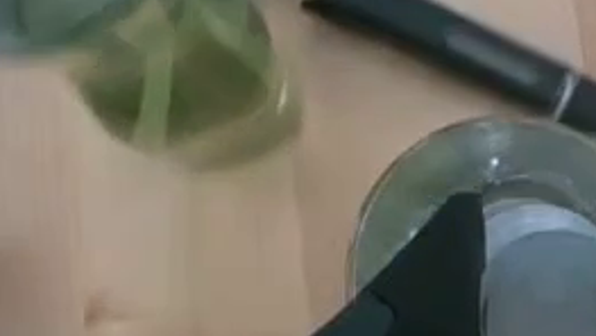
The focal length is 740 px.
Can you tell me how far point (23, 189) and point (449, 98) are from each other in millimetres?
186

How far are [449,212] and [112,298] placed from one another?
0.265 meters

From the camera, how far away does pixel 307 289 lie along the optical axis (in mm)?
327

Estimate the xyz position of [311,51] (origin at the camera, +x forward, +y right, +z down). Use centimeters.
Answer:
(33.4, 0.7, -5.3)

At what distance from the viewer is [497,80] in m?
0.299

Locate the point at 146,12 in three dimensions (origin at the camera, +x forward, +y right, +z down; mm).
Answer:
(171, -32, -35)

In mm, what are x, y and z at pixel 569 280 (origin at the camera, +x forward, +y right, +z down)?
(87, 34, 14)

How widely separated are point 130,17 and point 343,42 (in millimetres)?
179

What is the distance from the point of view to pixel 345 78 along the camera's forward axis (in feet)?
1.088

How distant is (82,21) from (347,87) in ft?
0.612

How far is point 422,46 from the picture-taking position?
1.012 feet

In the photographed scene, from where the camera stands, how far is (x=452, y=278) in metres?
0.075

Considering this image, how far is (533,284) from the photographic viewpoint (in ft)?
0.291

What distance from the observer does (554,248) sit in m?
0.088

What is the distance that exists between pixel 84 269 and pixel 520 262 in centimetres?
27.6

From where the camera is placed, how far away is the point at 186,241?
33.4 centimetres

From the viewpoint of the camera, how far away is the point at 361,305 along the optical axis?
0.072 meters

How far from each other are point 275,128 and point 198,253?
6.6cm
